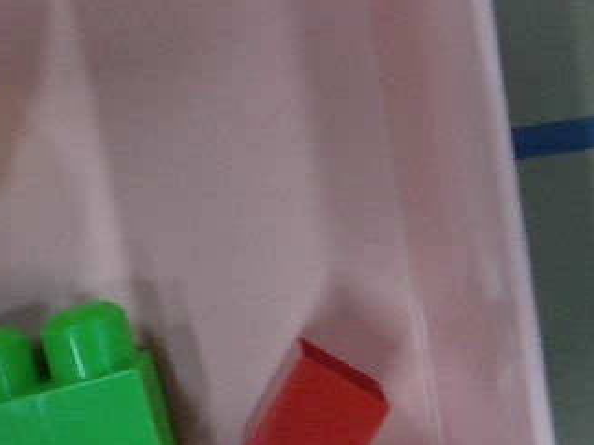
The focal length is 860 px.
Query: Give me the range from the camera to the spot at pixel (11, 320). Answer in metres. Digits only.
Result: 0.279
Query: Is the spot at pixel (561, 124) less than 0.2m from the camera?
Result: No.
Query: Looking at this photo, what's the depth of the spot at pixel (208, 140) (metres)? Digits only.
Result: 0.278
